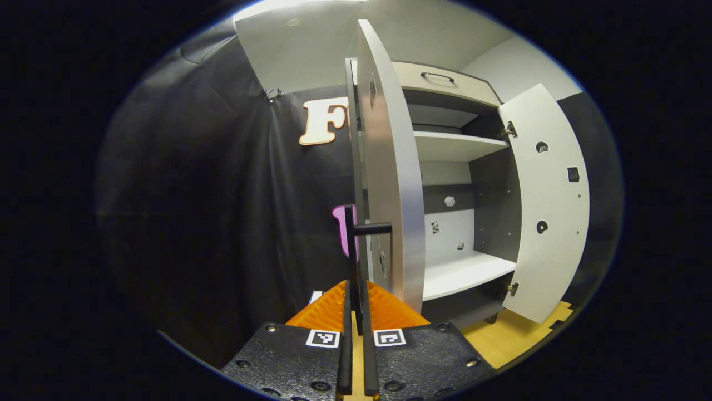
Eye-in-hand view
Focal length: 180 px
3D distance between the slim black bar handle at x=361, y=230 and the spot at pixel x=403, y=265 (cm):
4.1
the slim black bar handle at x=361, y=230 distance to camera (cm):
12.7
closer to camera (the spot at pixel x=405, y=197 vs the spot at pixel x=458, y=174):
spot at pixel x=405, y=197
lens-to-spot at pixel x=493, y=229 distance (cm):
52.1
